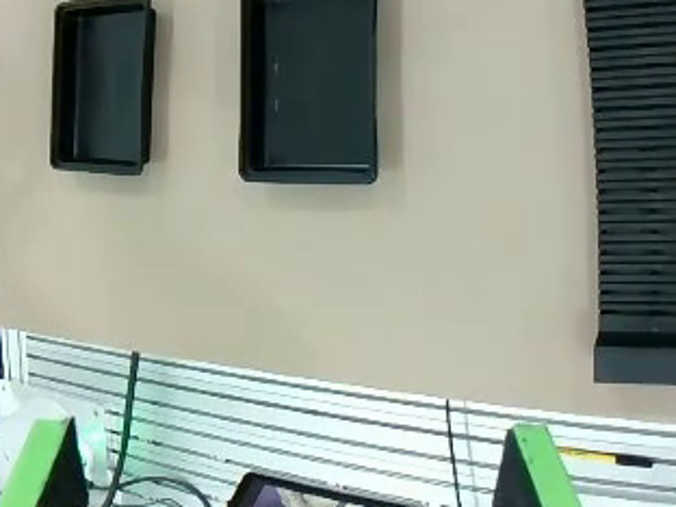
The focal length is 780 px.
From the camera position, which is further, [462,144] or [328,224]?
[328,224]

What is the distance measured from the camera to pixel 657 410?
0.603 metres

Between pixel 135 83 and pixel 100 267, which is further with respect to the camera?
pixel 100 267

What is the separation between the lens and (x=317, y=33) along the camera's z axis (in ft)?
2.305

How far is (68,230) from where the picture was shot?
0.873m

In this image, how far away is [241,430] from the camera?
3.162 ft

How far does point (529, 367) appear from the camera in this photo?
0.651 metres

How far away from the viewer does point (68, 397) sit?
3.595 ft

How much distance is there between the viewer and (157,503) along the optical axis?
41.28 inches

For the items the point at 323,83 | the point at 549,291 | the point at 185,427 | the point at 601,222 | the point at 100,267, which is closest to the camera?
the point at 601,222

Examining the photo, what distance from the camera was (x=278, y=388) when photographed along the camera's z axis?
3.053 feet

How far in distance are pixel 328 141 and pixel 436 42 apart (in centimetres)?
13.7

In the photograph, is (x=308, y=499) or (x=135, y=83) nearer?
(x=135, y=83)

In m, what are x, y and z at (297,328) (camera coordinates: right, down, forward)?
(-0.038, 0.073, 0.750)

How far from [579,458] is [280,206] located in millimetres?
406

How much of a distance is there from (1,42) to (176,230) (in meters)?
0.366

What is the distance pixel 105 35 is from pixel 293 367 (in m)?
0.418

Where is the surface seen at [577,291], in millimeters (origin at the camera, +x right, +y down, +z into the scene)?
(200, 32, 626)

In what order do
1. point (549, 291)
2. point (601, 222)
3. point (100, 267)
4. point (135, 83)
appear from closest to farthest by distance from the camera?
point (601, 222)
point (549, 291)
point (135, 83)
point (100, 267)

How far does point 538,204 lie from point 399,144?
0.443 feet

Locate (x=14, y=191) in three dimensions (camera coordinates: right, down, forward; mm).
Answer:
(-404, -76, 909)

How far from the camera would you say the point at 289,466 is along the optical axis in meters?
0.938

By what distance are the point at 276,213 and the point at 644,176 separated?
347 mm
